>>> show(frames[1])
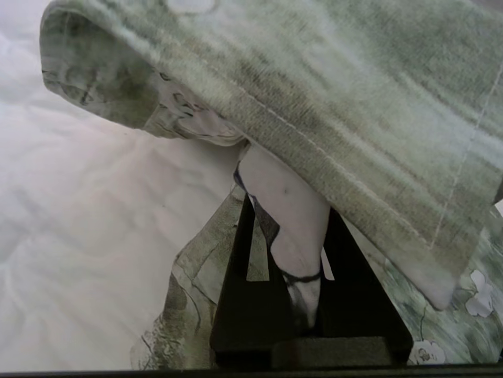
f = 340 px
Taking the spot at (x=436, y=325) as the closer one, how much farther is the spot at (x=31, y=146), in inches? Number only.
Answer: 1.9
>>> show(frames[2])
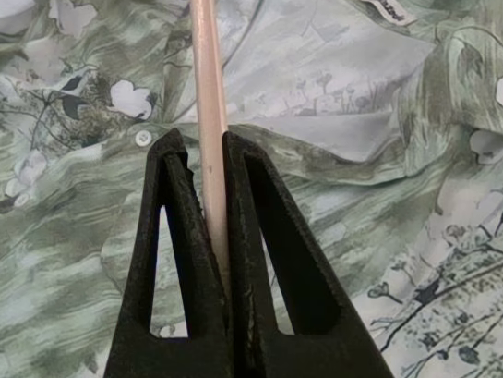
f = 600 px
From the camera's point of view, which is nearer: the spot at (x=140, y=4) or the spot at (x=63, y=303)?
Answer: spot at (x=63, y=303)
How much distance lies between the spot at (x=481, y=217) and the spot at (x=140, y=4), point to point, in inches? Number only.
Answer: 12.5
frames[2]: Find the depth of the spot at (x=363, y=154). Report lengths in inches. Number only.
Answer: 14.8
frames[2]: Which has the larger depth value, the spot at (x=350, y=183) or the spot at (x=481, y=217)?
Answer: spot at (x=350, y=183)
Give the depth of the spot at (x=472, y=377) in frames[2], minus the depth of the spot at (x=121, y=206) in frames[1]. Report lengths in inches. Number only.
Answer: -2.8
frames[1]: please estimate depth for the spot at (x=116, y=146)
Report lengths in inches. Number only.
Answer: 14.9
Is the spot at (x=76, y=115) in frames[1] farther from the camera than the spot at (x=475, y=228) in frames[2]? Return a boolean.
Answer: true
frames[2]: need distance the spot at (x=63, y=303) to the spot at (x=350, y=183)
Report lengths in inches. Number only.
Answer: 7.3
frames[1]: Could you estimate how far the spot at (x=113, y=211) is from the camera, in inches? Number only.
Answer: 13.7
